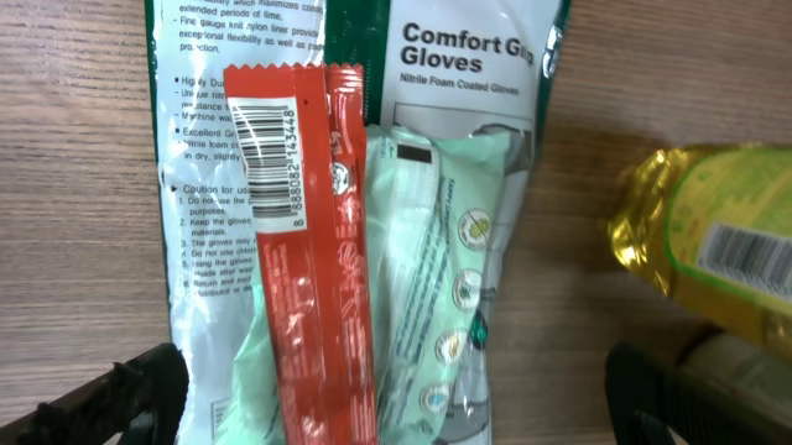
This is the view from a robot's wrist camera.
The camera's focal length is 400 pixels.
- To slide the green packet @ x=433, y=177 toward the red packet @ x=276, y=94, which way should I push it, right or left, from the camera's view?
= left
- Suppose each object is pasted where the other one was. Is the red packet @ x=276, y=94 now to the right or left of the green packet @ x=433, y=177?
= right
